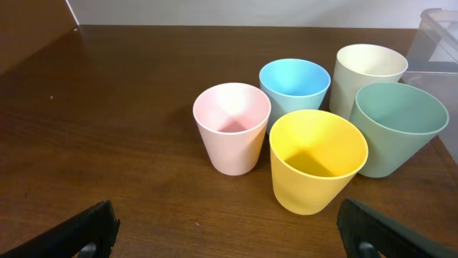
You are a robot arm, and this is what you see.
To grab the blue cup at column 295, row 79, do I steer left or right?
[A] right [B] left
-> [A] right
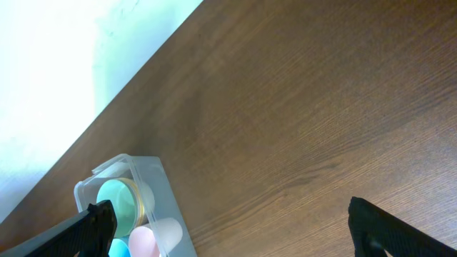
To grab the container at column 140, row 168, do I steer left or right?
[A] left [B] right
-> [A] left
